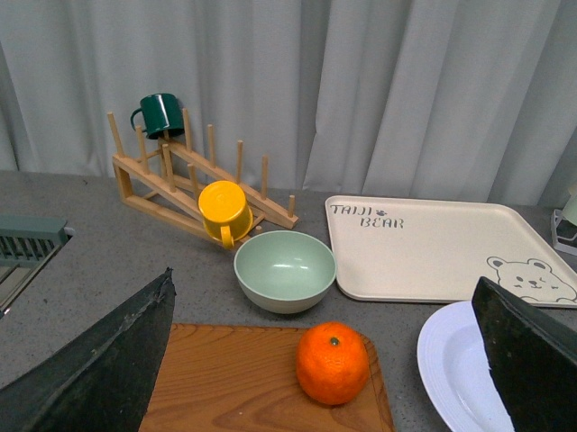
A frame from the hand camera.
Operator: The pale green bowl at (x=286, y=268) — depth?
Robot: Around 0.530 m.
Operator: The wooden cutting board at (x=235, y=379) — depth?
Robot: Around 0.384 m.
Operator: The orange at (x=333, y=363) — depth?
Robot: Around 0.336 m.
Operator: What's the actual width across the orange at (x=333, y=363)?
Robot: It's about 0.071 m across.
